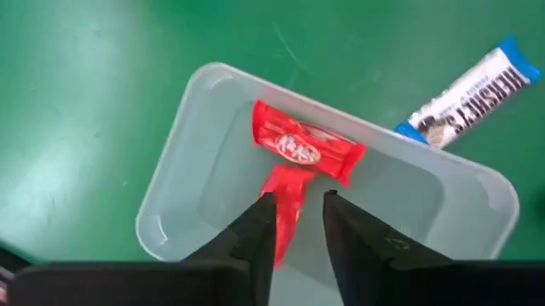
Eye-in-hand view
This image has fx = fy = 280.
The forward distance from the fingertips along the gripper's pointing direction to the red KitKat bar at (303, 146) is 92 millimetres.
In this image, the red KitKat bar at (303, 146) sits on the gripper's right.
